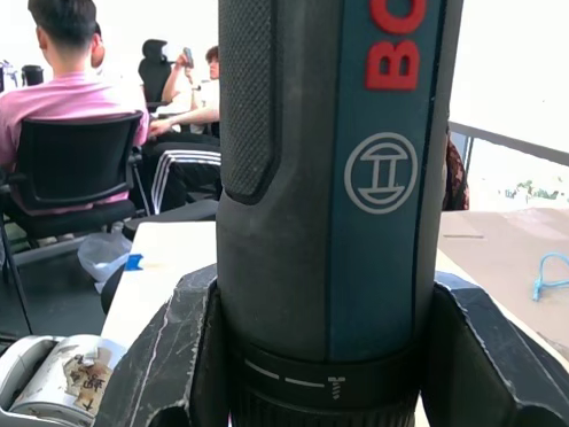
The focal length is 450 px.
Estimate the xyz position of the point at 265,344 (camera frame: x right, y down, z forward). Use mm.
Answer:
(-3, 21, 71)

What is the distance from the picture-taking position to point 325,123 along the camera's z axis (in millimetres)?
59

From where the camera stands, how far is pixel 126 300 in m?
0.451

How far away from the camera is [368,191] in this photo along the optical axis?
6.2cm

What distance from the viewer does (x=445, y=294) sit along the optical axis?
7.5 cm

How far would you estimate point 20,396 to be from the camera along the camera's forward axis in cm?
22.4

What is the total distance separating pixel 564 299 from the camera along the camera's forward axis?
0.467 meters

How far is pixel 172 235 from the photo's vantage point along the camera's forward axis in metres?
0.601

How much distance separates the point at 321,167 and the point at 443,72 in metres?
0.022

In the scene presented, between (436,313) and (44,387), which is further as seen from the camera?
(44,387)

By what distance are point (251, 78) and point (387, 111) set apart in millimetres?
19

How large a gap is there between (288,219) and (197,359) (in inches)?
0.91

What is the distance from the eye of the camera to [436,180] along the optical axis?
6.7 centimetres

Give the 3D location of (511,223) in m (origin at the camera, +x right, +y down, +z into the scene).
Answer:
(0.350, 0.015, 0.690)

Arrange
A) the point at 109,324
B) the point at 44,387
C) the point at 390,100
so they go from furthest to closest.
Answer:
the point at 109,324 > the point at 44,387 > the point at 390,100

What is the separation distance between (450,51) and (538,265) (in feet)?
1.851

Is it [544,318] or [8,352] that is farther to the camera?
[544,318]

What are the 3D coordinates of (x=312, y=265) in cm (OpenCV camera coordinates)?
(0.4, 0.7, 6.4)

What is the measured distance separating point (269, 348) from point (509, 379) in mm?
34

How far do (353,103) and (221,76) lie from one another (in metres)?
0.021

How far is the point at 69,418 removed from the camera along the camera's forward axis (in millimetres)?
220

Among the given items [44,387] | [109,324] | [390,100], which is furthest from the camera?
[109,324]

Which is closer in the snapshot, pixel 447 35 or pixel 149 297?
pixel 447 35
